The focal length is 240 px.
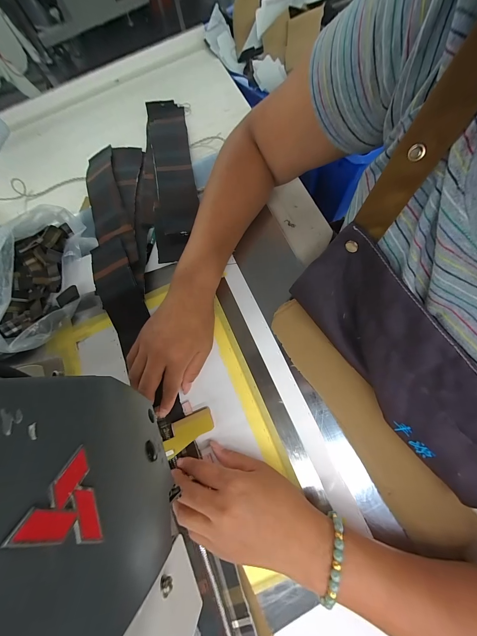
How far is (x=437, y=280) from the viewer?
19.0 centimetres

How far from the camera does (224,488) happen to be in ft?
0.736

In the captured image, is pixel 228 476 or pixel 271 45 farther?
pixel 271 45

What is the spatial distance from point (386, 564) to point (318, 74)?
1.403 feet

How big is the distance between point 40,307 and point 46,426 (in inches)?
12.51

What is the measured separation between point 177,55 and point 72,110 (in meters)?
0.248

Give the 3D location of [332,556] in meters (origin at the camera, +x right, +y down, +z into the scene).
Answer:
(0.078, 0.199, 0.205)

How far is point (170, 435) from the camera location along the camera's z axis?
0.963 feet

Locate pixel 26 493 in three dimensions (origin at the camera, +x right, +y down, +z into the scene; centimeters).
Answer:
(-7.5, 6.2, 8.6)

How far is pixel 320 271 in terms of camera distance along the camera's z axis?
25.4 cm

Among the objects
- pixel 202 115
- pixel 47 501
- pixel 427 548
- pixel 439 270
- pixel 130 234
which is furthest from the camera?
pixel 202 115

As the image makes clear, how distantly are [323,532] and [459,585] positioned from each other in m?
0.112

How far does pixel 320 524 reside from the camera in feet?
0.722

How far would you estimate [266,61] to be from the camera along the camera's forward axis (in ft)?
1.379

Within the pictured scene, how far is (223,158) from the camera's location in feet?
0.998

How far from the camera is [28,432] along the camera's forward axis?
94 mm

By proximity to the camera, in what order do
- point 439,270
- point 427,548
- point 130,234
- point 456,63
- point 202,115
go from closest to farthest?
point 456,63
point 439,270
point 427,548
point 130,234
point 202,115

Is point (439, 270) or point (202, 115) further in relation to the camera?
point (202, 115)

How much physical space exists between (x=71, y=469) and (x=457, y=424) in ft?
0.884

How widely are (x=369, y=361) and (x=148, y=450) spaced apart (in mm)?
216

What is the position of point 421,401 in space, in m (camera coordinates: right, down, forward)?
(0.161, 0.074, 0.216)

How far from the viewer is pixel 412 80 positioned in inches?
6.68

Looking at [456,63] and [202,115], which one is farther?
[202,115]
